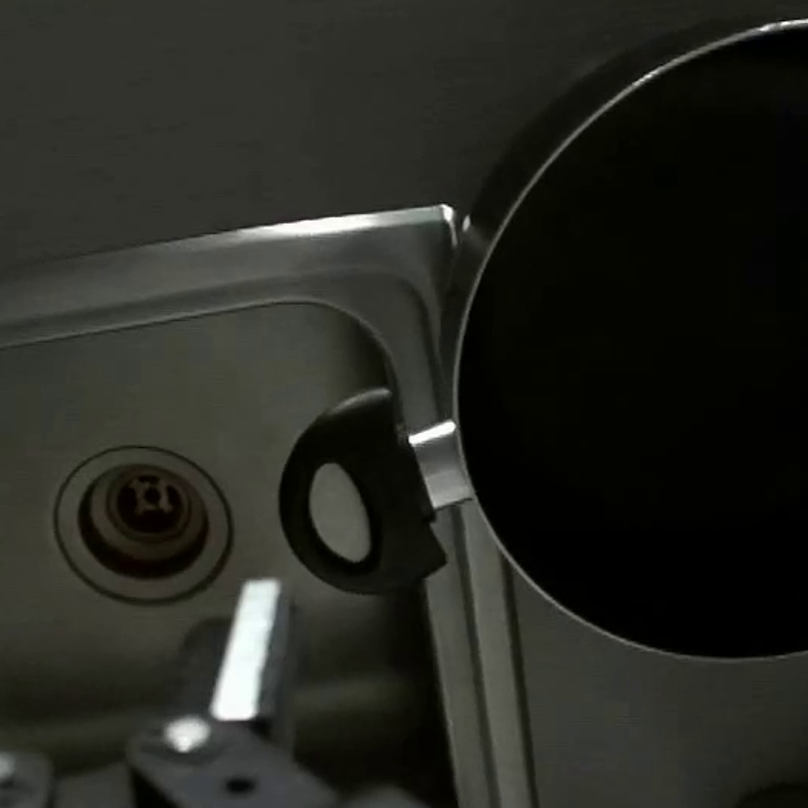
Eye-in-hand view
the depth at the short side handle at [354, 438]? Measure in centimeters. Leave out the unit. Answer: 43
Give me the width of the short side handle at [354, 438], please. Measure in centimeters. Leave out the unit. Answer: 6
